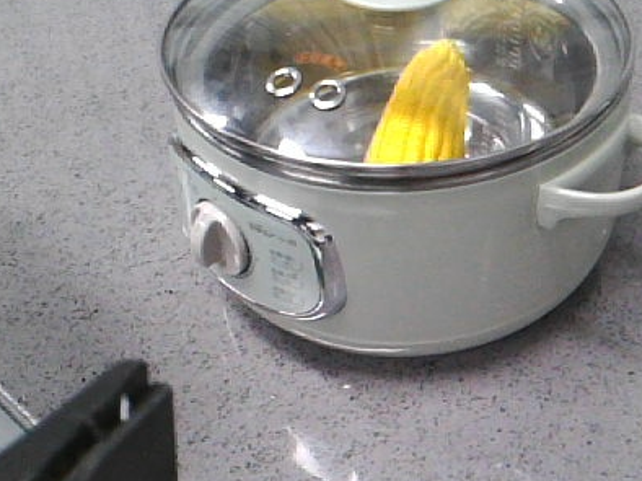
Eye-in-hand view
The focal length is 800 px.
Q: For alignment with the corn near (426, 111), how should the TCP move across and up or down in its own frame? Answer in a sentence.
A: In the gripper frame, pointing the fingers straight at the corn near (426, 111) calls for a shift of 1.2 centimetres right and 4.3 centimetres down.
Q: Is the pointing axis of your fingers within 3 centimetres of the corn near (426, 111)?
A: no
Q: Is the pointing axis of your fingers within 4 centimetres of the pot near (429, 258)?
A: no
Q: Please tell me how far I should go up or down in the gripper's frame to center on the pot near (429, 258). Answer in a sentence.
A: The up/down offset of the pot near (429, 258) from the tool axis, in the tool frame, is 8.2 centimetres down.
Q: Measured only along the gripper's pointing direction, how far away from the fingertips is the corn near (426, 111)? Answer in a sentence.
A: To be level with the corn near (426, 111), the gripper must still advance 33.1 centimetres.
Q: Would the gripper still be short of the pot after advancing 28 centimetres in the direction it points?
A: no
